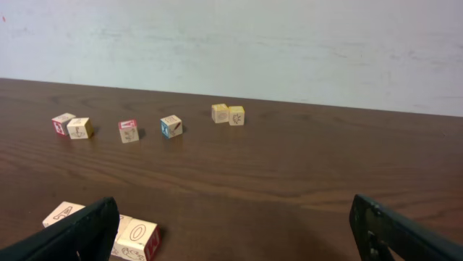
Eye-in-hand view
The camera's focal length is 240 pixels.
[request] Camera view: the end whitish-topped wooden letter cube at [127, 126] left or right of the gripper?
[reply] Left, that's it.
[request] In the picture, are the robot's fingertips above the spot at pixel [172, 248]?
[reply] Yes.
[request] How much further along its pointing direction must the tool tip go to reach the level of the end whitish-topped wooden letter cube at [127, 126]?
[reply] 30.6cm in the pointing direction.
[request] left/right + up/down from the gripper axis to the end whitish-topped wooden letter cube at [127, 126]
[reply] Shift 18.2cm left and 9.6cm down.
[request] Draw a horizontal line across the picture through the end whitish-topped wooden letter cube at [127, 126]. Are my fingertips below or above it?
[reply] The fingertips appear below the end whitish-topped wooden letter cube at [127, 126] in the picture.
